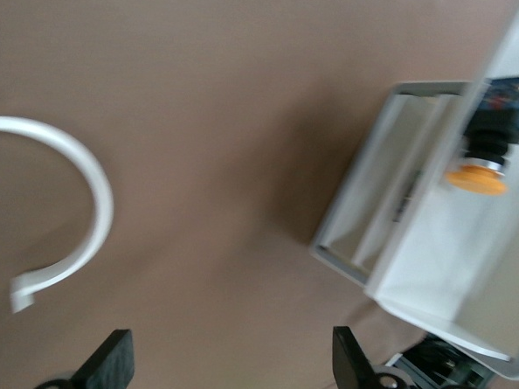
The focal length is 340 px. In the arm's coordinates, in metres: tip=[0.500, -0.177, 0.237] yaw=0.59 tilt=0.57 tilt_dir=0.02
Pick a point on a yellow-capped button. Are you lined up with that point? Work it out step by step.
Yellow-capped button: pixel (477, 179)
Spot straight below the gripper: (138, 194)
Error right in the image ≈ 0.269 m
Error up in the image ≈ 0.023 m
Image right, in the arm's axes = (cos(yaw), sin(yaw)) = (cos(0.59), sin(0.59)) = (0.831, 0.556)
Image up, in the arm's axes = (-sin(yaw), cos(yaw)) = (-0.556, 0.831)
Move = error right × image right + error up × image up = 0.269 × (0.831, 0.556) + 0.023 × (-0.556, 0.831) = (0.211, 0.169) m
Goal = tip + move = (0.500, -0.177) + (0.211, 0.169) = (0.711, -0.008) m
Length of the move = √(0.211² + 0.169²) = 0.270 m
Lined up (within 0.02 m)? 0.270 ≥ 0.02, so no
